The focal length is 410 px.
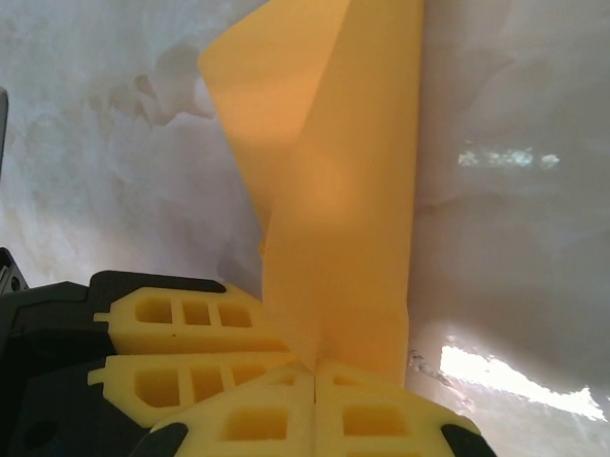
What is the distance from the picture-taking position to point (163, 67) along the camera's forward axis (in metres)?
0.149

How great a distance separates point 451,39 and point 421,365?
0.084 m

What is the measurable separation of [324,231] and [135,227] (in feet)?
0.385

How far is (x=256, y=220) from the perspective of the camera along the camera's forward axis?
5.40 inches

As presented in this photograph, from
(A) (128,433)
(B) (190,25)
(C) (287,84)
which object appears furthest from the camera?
(B) (190,25)

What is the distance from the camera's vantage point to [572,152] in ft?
0.272

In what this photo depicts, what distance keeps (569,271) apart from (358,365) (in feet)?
0.174

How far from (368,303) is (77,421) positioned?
65 mm

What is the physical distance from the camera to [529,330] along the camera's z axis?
9.4cm

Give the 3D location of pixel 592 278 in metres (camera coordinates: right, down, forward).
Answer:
(0.062, 0.011, 0.085)

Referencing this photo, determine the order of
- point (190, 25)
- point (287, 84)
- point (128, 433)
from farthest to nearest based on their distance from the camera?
point (190, 25) → point (287, 84) → point (128, 433)

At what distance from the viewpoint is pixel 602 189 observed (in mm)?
81

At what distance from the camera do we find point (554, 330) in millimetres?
91

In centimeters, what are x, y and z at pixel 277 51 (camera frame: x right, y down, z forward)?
(-0.8, -5.1, 11.6)

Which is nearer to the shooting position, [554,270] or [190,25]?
[554,270]

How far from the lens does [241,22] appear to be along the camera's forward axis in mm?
122

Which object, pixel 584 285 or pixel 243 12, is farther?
pixel 243 12

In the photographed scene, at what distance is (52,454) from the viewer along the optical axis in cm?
7.5

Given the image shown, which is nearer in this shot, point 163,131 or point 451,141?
point 451,141

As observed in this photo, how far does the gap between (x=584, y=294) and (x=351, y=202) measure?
0.180 feet

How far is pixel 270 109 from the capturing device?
0.399ft

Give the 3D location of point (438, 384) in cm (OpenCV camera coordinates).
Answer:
(3.7, 4.3, 11.0)

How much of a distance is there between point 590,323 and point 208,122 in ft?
0.409
